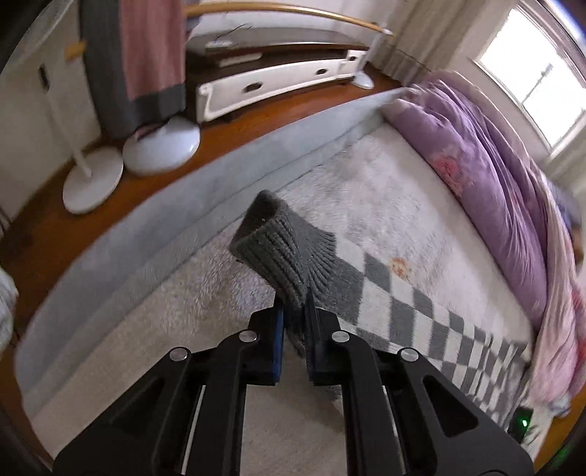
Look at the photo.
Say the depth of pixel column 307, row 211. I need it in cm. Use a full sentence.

From the viewpoint of this photo, pixel column 307, row 211 is 26.2 centimetres away.

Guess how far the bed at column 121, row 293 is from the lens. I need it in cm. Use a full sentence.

The camera is separated from the bed at column 121, row 293 by 17.4 centimetres.

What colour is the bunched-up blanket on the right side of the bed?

The bunched-up blanket is purple.

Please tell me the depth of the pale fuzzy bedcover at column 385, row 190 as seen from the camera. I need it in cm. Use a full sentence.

In this image, the depth of the pale fuzzy bedcover at column 385, row 190 is roughly 32.2 centimetres.

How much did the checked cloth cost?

Can't tell from the photo.

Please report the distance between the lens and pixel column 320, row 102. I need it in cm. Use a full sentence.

From where the picture was taken, pixel column 320, row 102 is about 127.0 centimetres away.

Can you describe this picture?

A black two-fingered gripper is over a bed near a dark grey cloth with a checked part, with bunched-up bedding to one side and a wooden floor beyond.

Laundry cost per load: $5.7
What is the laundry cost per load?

The laundry cost is $5.7 per load.

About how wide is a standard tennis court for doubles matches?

A doubles tennis court is about 11 metres wide.

